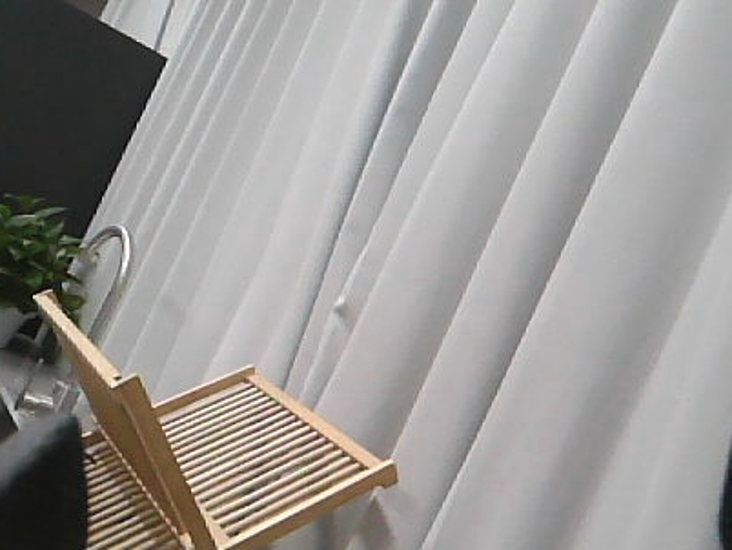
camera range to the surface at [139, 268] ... 219.5 cm
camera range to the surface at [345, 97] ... 156.8 cm
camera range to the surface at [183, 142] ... 225.8 cm
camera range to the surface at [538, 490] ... 87.0 cm
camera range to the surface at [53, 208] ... 244.9 cm
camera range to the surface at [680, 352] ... 81.6 cm
